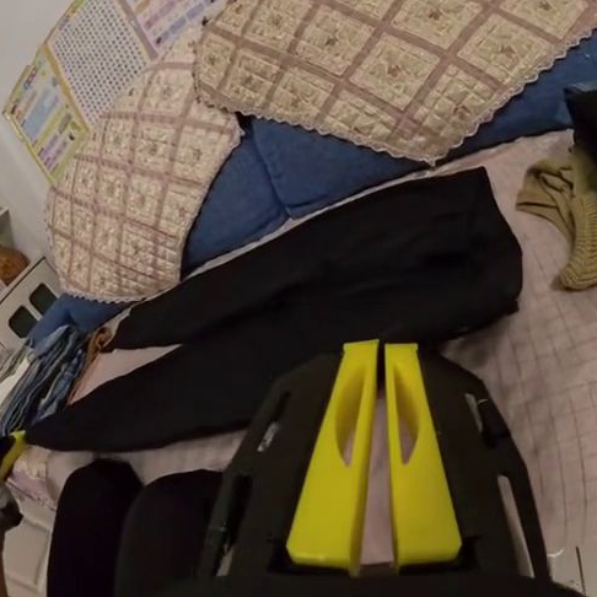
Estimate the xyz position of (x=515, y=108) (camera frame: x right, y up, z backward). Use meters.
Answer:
(0.506, 0.510, -0.698)

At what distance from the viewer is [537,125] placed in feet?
2.314

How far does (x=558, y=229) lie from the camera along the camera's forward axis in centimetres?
45.4

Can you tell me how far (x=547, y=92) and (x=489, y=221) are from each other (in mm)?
495

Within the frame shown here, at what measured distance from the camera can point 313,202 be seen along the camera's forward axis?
1.108 metres

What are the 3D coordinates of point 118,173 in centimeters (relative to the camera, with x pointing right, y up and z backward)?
(-75.4, 51.4, -133.3)

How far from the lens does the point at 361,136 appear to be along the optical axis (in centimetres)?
90.1

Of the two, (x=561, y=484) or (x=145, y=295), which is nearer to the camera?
(x=561, y=484)

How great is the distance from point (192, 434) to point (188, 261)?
35.29 inches

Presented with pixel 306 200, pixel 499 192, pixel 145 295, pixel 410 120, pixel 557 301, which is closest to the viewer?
pixel 557 301

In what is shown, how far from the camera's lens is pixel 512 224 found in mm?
525

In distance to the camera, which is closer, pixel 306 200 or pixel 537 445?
pixel 537 445

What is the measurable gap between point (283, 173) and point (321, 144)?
0.180 m

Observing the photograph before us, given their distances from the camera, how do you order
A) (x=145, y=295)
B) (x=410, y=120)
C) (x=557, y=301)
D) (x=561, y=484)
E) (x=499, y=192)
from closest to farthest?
1. (x=561, y=484)
2. (x=557, y=301)
3. (x=499, y=192)
4. (x=410, y=120)
5. (x=145, y=295)

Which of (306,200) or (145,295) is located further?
(145,295)

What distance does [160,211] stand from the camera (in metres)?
1.281

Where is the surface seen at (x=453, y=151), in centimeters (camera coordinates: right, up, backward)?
(39.6, 41.4, -84.0)

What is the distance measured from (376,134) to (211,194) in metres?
0.598

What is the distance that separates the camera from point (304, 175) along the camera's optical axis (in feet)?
3.466

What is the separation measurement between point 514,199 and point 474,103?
1.128ft

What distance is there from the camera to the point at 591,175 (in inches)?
16.25

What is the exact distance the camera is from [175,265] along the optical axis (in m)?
1.333

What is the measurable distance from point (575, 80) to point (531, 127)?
17.9 cm
